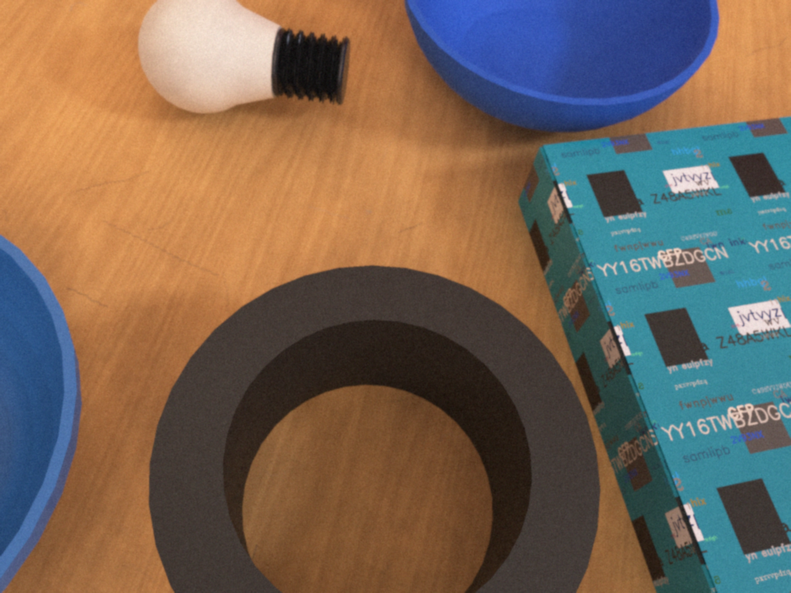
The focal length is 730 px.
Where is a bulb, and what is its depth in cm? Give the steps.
Position in the image: (235, 57)
Edge pixels: (140, 56), (349, 56)
Apparent size = 349 - 140 = 209 px
Physical size ≈ 7.5 cm
Distance = focal length · physical size / apparent size = 730 · 7.5 / 209 = 26.2 cm
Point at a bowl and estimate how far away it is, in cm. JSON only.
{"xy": [565, 55], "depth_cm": 31.5}
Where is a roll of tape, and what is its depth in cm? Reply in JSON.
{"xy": [394, 350], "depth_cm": 21.4}
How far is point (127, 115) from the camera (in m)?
0.284
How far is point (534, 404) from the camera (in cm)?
19.0
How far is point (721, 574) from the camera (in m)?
0.188
